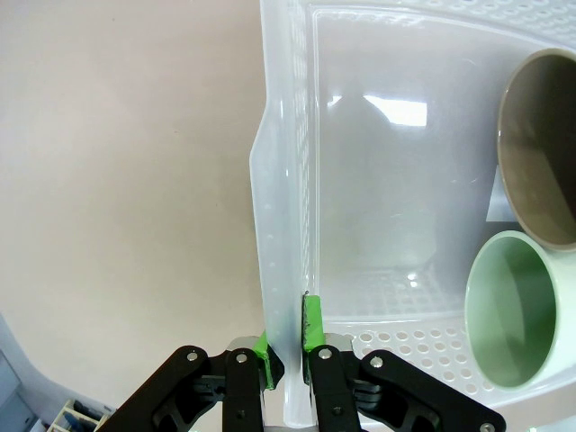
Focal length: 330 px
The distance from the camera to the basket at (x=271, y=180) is 0.092 metres.
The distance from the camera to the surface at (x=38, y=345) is 0.341 metres.
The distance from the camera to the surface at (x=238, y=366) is 0.095 metres.
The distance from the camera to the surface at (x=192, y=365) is 0.093 metres.
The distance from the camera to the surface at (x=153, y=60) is 0.172 metres.
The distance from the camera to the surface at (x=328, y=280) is 0.218 metres.
